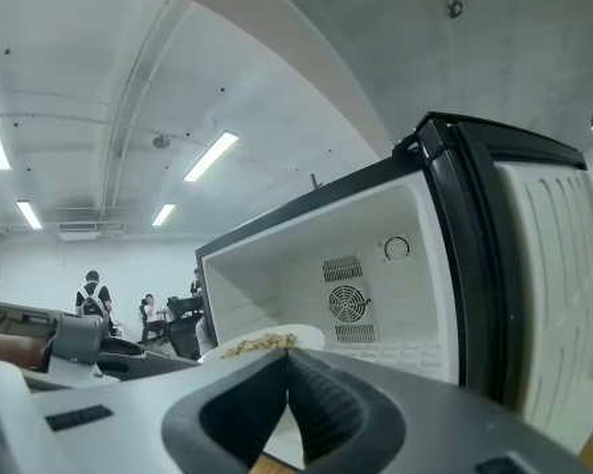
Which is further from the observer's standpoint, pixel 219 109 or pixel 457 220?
pixel 219 109

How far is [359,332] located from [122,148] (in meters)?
3.478

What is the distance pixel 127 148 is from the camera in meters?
2.385

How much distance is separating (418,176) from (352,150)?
472.8 centimetres

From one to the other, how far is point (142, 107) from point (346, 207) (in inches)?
120.41

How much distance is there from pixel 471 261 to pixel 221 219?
5.701 metres

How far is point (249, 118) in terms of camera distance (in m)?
2.813

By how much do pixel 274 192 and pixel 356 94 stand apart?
13.922ft

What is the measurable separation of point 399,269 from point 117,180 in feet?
13.541

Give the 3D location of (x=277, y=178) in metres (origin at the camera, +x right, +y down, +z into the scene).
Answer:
(-0.456, -1.422, 4.720)

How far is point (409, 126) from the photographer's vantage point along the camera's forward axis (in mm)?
3227

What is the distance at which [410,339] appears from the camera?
1.031 ft

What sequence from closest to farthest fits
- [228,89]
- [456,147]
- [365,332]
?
[456,147], [365,332], [228,89]

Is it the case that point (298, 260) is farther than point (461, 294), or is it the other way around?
point (298, 260)

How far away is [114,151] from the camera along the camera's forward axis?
2.132 m

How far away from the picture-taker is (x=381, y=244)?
14.04 inches

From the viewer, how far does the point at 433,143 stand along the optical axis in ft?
0.367

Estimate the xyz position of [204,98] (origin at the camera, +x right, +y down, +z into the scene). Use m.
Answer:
(-1.178, -1.827, 2.206)

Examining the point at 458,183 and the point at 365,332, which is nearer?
the point at 458,183

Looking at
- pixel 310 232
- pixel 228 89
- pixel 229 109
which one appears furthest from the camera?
pixel 229 109

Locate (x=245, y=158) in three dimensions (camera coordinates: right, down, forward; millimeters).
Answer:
(-980, -1543, 3710)

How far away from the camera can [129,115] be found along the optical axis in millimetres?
1739

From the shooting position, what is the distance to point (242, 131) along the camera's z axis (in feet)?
10.007
